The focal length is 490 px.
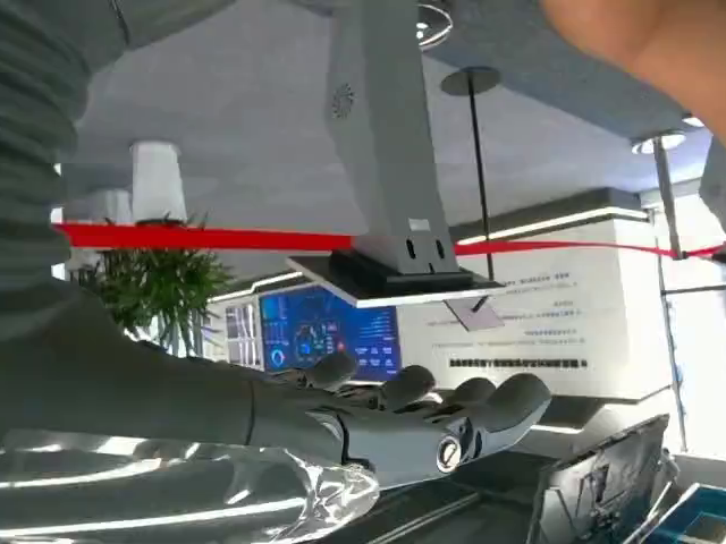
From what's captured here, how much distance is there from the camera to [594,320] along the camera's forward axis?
5086 mm

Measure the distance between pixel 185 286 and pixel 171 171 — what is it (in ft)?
2.094

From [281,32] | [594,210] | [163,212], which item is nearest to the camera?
[281,32]

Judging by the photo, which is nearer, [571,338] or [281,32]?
[281,32]

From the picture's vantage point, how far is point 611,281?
496.0cm

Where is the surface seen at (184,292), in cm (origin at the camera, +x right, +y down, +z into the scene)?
(-99.0, 11.7, 279.9)

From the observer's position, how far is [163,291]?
2773mm

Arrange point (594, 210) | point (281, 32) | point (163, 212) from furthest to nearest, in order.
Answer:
point (594, 210) → point (163, 212) → point (281, 32)

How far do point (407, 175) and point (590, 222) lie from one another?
458.9 centimetres

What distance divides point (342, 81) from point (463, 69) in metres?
1.181

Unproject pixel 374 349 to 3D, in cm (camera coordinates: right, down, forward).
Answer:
(18.3, 114.5, 723.8)

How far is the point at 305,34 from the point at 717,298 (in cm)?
540.9

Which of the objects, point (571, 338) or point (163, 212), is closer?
point (163, 212)

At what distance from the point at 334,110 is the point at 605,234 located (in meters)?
4.585

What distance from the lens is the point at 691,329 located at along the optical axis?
5310 millimetres

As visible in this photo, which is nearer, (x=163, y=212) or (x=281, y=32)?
(x=281, y=32)

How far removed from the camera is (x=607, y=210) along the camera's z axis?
5.018 meters

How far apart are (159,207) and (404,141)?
6.143 feet

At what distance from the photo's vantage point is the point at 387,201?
1.175m

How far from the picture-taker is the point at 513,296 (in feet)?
18.956

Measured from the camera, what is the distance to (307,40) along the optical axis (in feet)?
6.289

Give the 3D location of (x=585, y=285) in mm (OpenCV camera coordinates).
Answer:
(2413, 141, 5149)

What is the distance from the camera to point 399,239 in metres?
1.162
